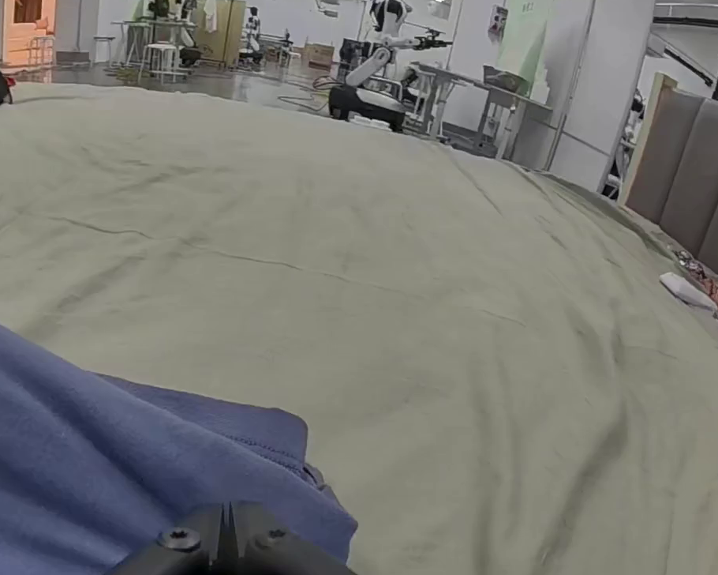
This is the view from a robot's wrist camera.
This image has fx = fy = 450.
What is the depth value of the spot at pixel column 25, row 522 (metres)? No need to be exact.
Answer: 0.10 metres
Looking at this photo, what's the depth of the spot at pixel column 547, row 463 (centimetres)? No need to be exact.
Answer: 20 centimetres
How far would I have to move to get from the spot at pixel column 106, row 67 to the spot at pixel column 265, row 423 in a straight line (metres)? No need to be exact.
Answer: 6.44 metres
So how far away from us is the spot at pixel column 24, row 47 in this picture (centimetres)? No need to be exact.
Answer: 481 centimetres
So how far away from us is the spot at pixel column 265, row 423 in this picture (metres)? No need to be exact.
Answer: 0.16 metres
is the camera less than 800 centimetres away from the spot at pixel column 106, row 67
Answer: yes
